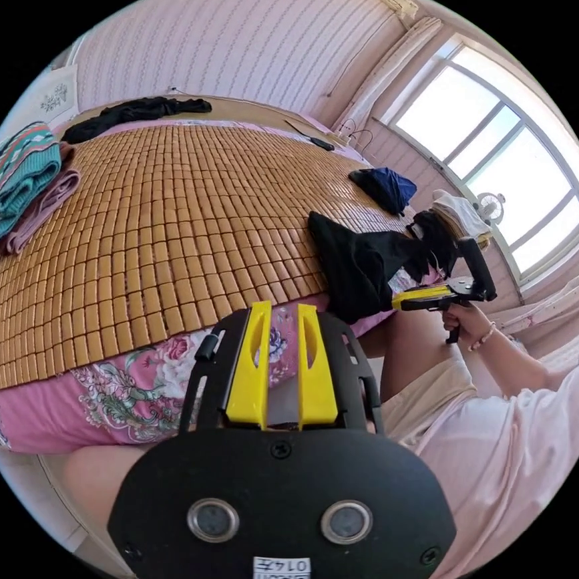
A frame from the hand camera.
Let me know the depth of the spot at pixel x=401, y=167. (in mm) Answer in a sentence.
In camera coordinates, the spot at pixel x=401, y=167 has a depth of 1590 millimetres.

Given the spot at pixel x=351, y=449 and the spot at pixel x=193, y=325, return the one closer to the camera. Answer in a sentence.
Between the spot at pixel x=351, y=449 and the spot at pixel x=193, y=325, the one closer to the camera is the spot at pixel x=351, y=449.

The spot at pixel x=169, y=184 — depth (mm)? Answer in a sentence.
Relative to the camera, the spot at pixel x=169, y=184 sits at a depth of 365 millimetres.

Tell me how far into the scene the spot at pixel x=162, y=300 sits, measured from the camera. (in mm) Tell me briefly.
The depth of the spot at pixel x=162, y=300 is 246 millimetres.

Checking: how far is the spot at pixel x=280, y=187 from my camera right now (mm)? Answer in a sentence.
From the viewpoint of this photo, the spot at pixel x=280, y=187 is 546 millimetres away.

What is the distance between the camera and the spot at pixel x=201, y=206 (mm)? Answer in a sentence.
The range from the camera to the spot at pixel x=201, y=206 is 369 millimetres.

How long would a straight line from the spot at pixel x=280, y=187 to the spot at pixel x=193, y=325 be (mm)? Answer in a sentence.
As the crow flies, the spot at pixel x=280, y=187 to the spot at pixel x=193, y=325 is 490 millimetres.

